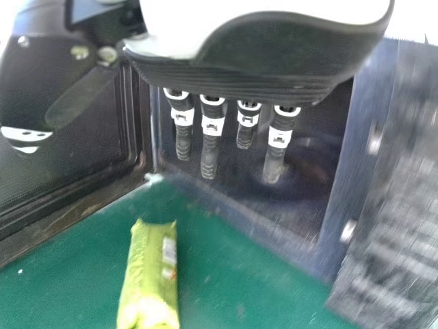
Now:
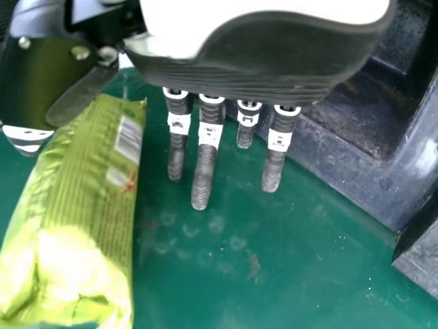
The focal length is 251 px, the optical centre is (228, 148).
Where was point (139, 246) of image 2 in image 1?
[180, 303]
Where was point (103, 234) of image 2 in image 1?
[165, 297]
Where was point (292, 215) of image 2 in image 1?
[266, 280]
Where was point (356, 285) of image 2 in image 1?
[303, 317]
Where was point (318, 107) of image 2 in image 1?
[283, 209]
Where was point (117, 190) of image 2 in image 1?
[168, 277]
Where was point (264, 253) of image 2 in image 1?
[246, 303]
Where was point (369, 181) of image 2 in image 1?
[311, 255]
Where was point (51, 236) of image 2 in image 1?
[145, 298]
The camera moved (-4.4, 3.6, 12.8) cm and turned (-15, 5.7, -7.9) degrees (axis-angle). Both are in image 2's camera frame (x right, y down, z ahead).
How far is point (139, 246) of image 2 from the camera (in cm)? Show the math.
In image 1: (180, 303)
Lens distortion: too large to triangulate
Depth ≈ 12.2 cm
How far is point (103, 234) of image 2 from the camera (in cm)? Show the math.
In image 1: (165, 297)
Lens distortion: too large to triangulate
Depth ≈ 7.4 cm
